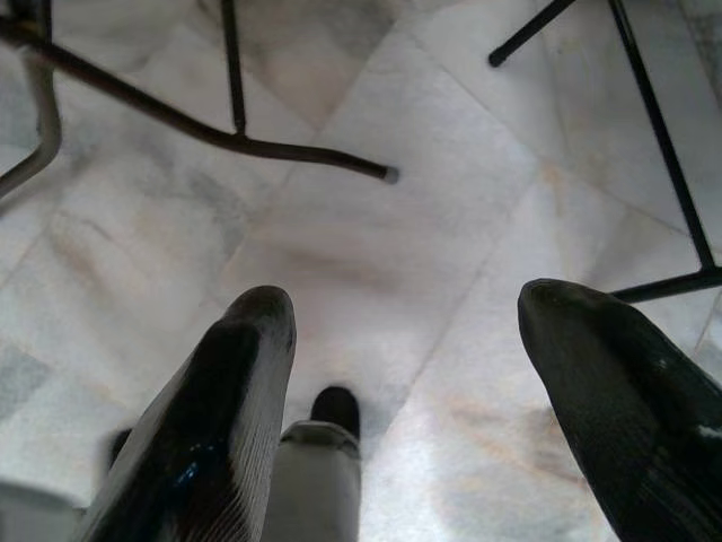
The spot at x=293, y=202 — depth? 68.5 centimeters.
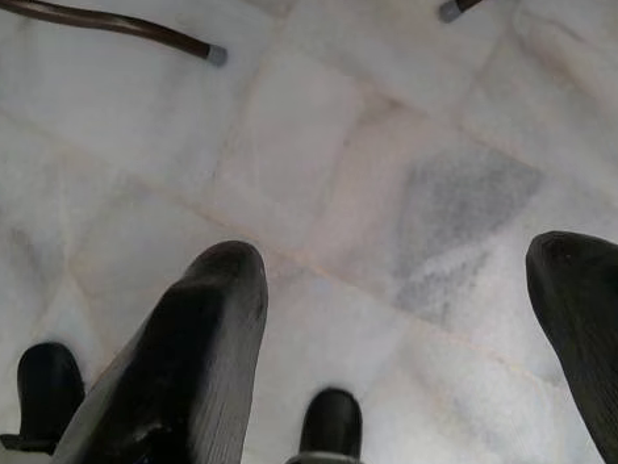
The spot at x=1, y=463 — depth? 46.0 centimeters.
